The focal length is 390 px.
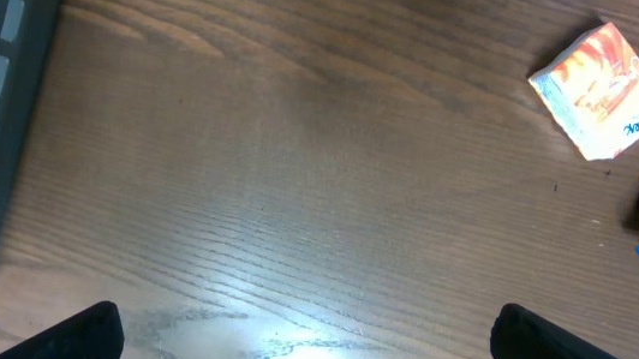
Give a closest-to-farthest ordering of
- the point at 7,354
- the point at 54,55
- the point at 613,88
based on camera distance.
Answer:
1. the point at 7,354
2. the point at 613,88
3. the point at 54,55

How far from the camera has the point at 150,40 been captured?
0.28 metres

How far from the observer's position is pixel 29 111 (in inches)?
10.93

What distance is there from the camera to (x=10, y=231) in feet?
0.95

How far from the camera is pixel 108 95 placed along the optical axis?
11.17 inches

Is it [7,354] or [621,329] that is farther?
[621,329]

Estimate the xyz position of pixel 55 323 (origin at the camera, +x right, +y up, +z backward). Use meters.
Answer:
(-0.207, -0.113, -0.293)

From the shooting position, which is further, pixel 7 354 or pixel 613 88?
pixel 613 88

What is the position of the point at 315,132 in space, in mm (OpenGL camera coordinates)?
(-4, 34, -288)

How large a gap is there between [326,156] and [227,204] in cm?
8.2

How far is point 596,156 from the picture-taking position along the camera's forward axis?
0.887 feet

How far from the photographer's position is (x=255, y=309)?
0.966ft

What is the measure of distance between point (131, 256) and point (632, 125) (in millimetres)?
362

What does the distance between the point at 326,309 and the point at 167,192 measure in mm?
149

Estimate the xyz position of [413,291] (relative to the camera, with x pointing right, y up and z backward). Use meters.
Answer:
(0.071, -0.084, -0.295)

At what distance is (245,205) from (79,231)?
0.13 m

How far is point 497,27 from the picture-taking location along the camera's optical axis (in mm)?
285

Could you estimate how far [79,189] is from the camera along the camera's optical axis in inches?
11.32

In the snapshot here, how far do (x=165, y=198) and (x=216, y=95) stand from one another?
8.6cm

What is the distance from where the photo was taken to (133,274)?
292mm

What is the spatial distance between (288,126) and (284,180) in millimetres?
40

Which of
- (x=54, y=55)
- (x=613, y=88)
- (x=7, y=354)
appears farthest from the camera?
(x=54, y=55)
